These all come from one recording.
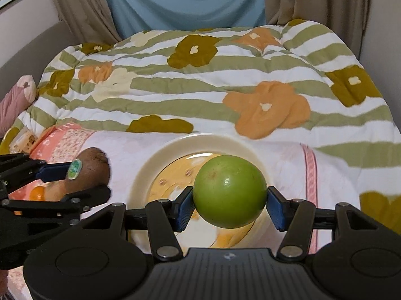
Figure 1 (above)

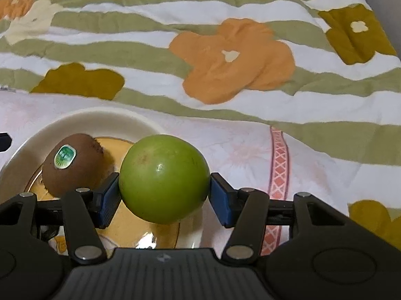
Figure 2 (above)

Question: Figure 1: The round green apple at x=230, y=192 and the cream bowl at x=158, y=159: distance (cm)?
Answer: 23 centimetres

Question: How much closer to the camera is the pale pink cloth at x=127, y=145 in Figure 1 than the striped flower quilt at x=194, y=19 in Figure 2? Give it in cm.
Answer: 25 centimetres

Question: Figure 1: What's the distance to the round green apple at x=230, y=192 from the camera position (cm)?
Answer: 11 centimetres

